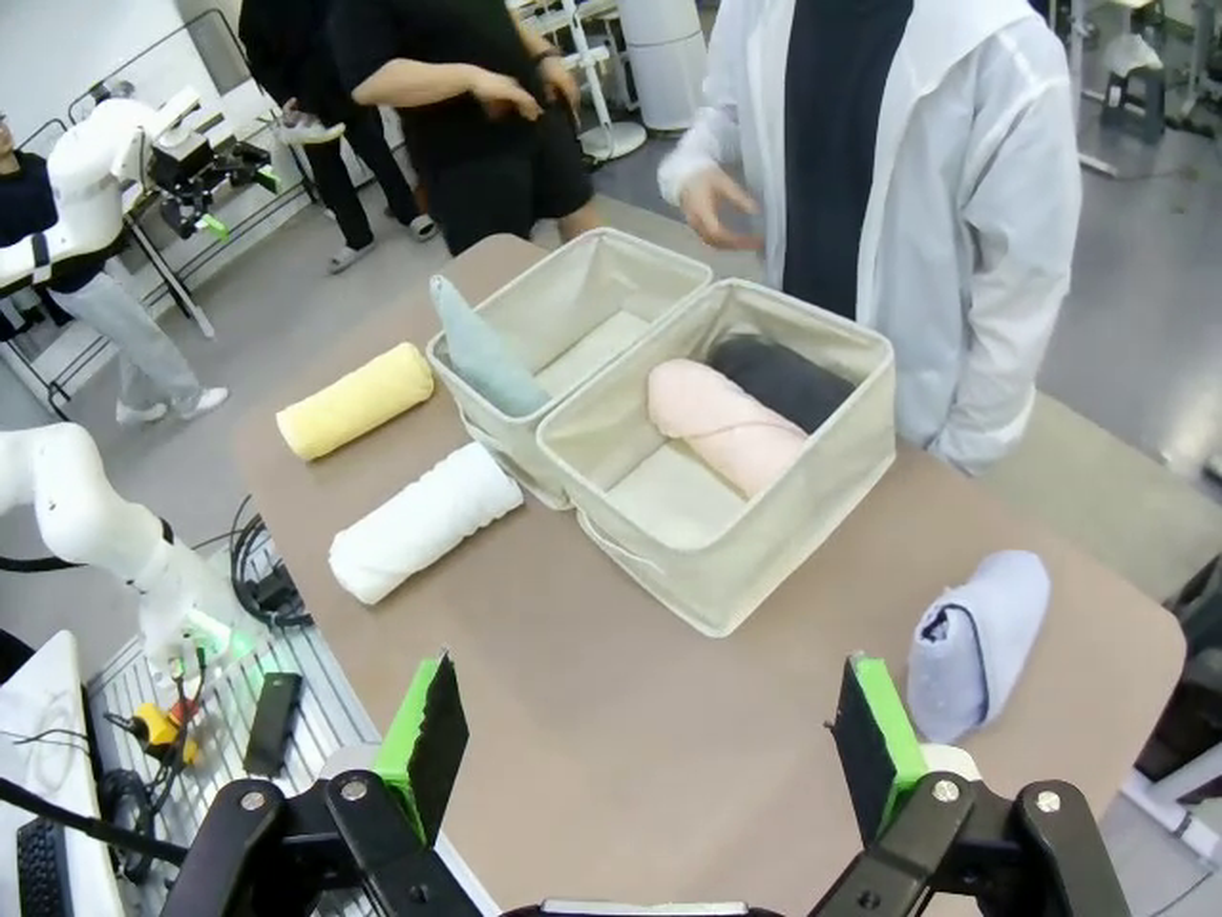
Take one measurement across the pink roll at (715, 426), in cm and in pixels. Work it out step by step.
Real span ~ 7.5 cm
Opposite edges: (696, 452), (742, 391)
Apparent span = sqrt((742 - 696)**2 + (452 - 391)**2) = 76 px
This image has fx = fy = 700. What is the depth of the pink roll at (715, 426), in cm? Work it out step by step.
Distance = focal length * real span / apparent span = 700 * 7.5 / 76 = 69.1 cm
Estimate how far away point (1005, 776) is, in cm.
46.3
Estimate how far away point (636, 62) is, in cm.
285.2
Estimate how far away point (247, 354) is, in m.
2.961
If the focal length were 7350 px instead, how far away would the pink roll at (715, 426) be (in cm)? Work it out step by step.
Distance = focal length * real span / apparent span = 7350 * 7.5 / 76 = 725.3 cm
